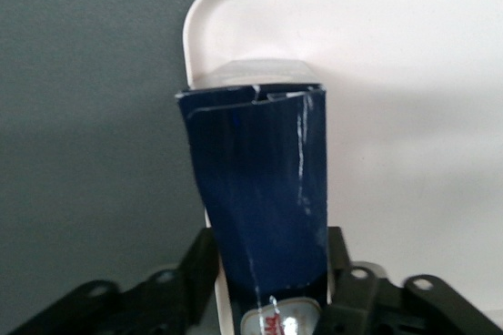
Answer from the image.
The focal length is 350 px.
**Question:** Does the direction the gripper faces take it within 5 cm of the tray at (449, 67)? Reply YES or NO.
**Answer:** NO

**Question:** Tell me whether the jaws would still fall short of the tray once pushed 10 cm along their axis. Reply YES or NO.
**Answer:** NO

